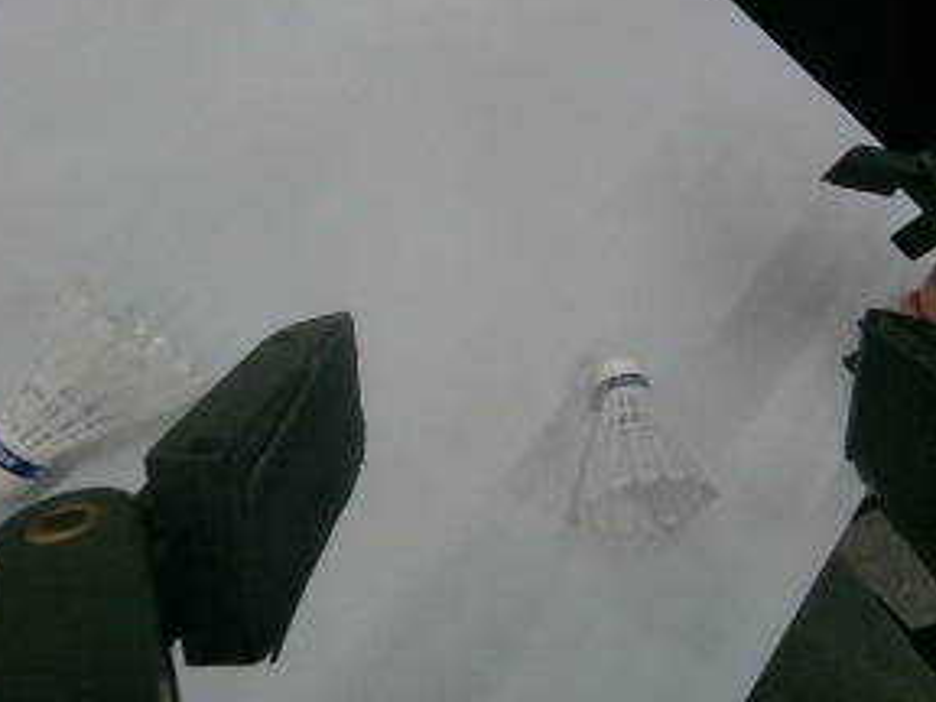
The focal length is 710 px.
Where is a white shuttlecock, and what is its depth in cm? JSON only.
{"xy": [638, 469], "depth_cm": 29.1}
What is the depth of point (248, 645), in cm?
6.9
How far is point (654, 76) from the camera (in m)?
0.452
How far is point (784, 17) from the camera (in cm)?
67.8
